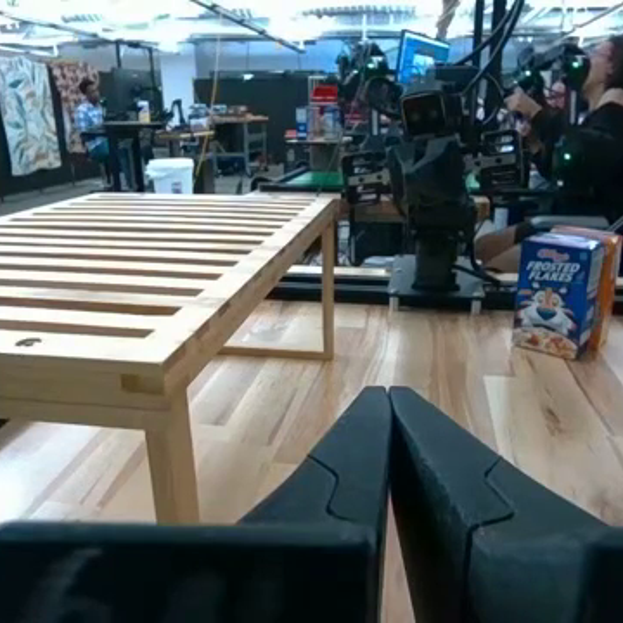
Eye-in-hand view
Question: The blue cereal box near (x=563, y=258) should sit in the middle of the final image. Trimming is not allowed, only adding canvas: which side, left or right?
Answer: right

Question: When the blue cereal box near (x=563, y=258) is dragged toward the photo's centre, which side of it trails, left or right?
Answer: right

